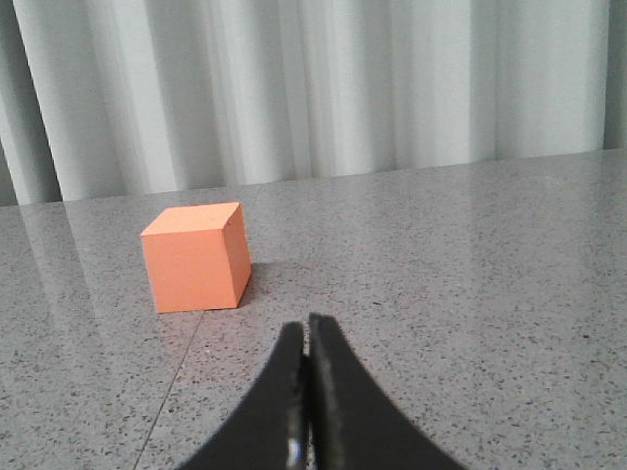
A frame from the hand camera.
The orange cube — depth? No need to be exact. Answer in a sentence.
Its depth is about 37 centimetres.
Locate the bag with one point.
I'd need a view that shows the bag, and this one doesn't.
